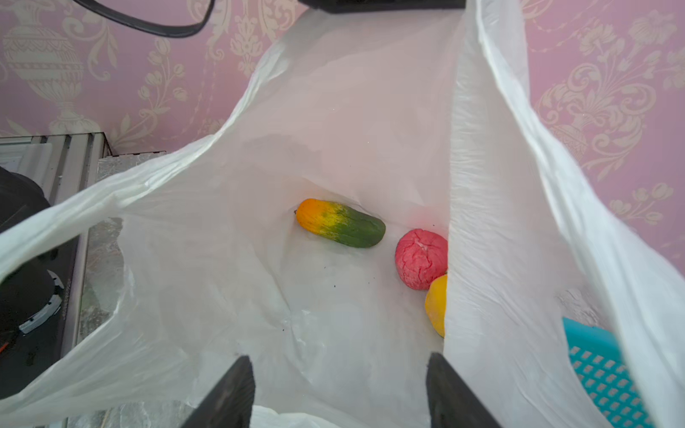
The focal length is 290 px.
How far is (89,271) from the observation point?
31.6 centimetres

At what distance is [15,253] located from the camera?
98mm

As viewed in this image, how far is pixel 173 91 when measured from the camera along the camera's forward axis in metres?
0.488

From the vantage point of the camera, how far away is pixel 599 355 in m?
0.285

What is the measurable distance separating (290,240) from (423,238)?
181 mm

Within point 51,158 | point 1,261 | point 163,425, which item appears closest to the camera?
point 1,261

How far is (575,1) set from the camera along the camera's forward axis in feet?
1.643

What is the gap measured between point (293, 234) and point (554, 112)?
1.780 ft

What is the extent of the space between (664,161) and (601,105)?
121 millimetres

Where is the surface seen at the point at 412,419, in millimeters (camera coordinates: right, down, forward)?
(69, 186, 284)

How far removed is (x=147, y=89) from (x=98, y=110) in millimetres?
83

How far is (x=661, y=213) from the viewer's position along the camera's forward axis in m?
0.456

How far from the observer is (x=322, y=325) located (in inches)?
12.91

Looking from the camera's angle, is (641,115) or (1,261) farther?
(641,115)

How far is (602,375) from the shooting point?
29.5 cm

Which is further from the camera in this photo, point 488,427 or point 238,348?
point 238,348

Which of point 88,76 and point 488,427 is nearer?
point 488,427

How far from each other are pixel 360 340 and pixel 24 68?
0.577 metres

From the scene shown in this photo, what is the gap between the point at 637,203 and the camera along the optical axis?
478 millimetres

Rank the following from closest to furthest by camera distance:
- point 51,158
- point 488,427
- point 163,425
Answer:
point 488,427 → point 163,425 → point 51,158

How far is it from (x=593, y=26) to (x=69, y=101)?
864 mm

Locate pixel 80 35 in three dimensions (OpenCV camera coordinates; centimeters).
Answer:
(-37.3, -23.7, 39.3)

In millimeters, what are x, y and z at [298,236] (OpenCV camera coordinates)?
(-64, 30, 414)
